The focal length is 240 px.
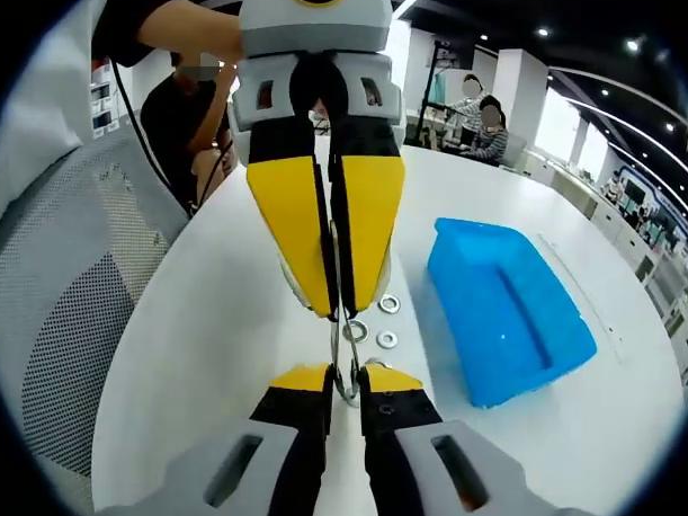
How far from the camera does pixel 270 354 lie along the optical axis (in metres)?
0.15

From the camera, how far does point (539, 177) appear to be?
2108mm

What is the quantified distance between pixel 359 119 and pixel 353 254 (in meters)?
0.05

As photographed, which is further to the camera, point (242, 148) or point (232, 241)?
point (232, 241)

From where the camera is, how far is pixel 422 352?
6.28 inches

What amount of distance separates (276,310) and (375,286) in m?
0.13

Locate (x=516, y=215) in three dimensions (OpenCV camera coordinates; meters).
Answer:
(0.343, -0.084, 0.378)

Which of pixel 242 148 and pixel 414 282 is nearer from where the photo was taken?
pixel 242 148

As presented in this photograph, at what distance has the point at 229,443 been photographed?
4.3 cm

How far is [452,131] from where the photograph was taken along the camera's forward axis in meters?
1.92

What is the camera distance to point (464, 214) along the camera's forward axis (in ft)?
1.11

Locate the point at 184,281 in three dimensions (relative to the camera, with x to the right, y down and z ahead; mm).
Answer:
(-148, 21, 183)

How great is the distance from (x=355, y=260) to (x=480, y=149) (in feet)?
7.50

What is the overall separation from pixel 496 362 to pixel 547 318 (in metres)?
0.12

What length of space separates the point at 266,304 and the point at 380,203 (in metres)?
0.14

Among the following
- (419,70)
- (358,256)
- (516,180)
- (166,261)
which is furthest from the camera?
(419,70)

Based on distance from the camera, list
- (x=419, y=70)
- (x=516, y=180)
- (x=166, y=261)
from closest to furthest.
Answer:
1. (x=166, y=261)
2. (x=516, y=180)
3. (x=419, y=70)

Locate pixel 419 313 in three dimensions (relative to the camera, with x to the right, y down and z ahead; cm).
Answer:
(6.3, 4.6, 18.7)

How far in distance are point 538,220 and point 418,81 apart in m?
4.20

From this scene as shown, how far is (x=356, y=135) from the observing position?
73 mm

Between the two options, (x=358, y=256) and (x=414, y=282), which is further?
(x=414, y=282)

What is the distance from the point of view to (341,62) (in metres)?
0.09

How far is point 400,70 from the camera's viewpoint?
10.142 feet
